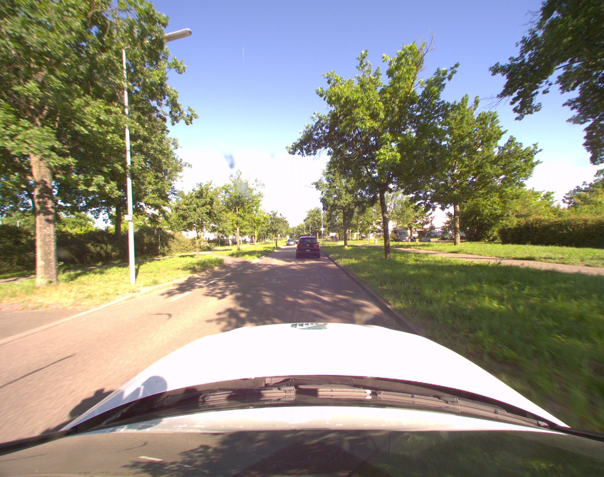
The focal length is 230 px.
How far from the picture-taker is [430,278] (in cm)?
657

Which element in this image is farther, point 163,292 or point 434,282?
point 163,292

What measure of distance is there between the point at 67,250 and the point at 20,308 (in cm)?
1199

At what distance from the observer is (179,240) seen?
27942mm

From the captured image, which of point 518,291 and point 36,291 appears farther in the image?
point 36,291

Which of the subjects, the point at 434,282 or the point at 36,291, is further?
the point at 36,291

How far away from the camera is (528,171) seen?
14586mm

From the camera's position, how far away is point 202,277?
1019cm

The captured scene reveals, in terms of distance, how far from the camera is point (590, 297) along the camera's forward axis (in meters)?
4.13

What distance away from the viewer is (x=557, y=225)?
681 inches

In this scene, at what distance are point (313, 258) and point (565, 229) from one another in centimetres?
1801

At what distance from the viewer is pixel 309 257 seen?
57.6 feet

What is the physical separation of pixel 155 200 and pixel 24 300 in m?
14.9

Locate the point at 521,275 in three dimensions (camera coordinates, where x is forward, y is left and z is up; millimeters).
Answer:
(5801, -5526, -971)

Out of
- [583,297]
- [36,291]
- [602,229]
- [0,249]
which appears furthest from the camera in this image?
[602,229]

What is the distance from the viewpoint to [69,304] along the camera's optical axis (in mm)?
6011

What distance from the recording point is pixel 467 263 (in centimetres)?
878

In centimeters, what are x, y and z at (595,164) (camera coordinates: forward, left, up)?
(926, -1185, 293)

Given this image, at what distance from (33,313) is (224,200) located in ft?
65.1

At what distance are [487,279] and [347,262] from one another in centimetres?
613

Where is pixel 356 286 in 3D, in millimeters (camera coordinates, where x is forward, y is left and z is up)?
(6986, -1567, -1506)

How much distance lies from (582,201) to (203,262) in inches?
1694

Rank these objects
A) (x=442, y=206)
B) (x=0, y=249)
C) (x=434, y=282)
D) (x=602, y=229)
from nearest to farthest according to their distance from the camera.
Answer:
(x=434, y=282) < (x=0, y=249) < (x=602, y=229) < (x=442, y=206)
